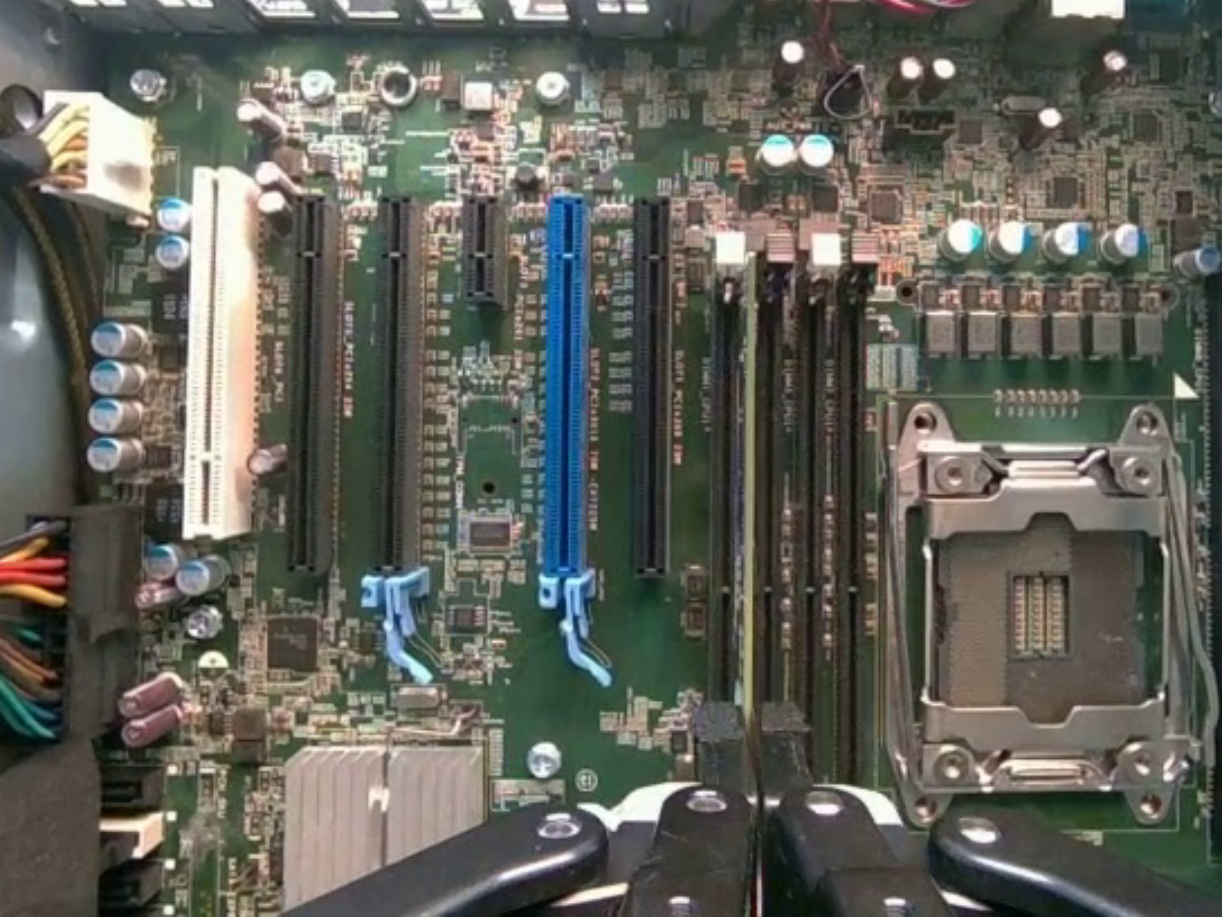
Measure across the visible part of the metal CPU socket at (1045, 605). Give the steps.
True size: about 8.3 cm
Endpoints: (1043, 791), (1047, 445)
Apparent size = sqrt((1047 - 1043)^2 + (791 - 445)^2) = 346 px
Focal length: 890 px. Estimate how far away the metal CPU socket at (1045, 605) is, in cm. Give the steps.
Depth = focal length * true size / apparent size = 890 * 8.3 / 346 = 21.3 cm
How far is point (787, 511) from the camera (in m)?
0.215
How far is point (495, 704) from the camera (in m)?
0.214
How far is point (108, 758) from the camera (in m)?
0.209
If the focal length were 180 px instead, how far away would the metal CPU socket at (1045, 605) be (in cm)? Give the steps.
Depth = focal length * true size / apparent size = 180 * 8.3 / 346 = 4.3 cm
